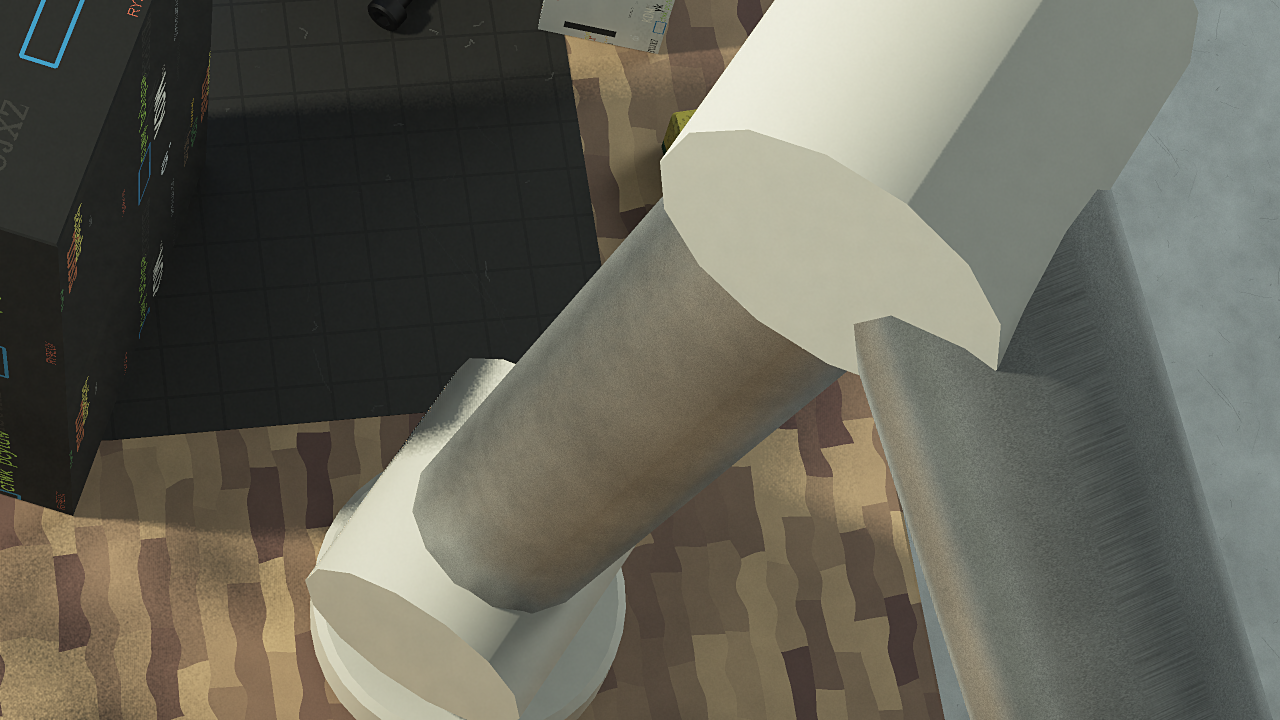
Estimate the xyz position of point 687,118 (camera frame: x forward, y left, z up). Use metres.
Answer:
(1.523, -0.023, 0.117)

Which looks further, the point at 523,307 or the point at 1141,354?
the point at 523,307

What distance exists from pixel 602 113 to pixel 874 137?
74.8cm

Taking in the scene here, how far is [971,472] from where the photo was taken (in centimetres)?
86.4

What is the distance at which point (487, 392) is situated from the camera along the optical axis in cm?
133.0

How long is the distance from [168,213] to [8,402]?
0.15 m

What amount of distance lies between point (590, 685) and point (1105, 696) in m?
0.56

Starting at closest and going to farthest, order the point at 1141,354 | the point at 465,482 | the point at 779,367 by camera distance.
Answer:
the point at 1141,354 → the point at 779,367 → the point at 465,482

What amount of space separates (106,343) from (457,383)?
157 millimetres

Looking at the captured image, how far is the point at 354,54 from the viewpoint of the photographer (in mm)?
1549

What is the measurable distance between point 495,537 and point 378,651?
15.8cm

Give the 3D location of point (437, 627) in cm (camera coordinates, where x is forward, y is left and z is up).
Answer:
(128.6, 8.3, -10.9)

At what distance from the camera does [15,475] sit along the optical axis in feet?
4.61

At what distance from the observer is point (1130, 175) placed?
7.752 feet

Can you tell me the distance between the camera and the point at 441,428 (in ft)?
4.36

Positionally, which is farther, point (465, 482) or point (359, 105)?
point (359, 105)

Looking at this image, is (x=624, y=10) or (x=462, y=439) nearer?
(x=462, y=439)

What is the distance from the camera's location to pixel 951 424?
2.830 ft

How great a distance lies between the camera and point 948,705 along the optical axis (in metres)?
2.18

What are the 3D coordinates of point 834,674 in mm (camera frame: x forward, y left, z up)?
(1460, -90, -146)

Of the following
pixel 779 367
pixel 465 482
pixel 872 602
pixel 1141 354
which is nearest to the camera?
pixel 1141 354

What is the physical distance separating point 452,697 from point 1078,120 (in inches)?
22.92

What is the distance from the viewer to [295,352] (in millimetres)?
1483
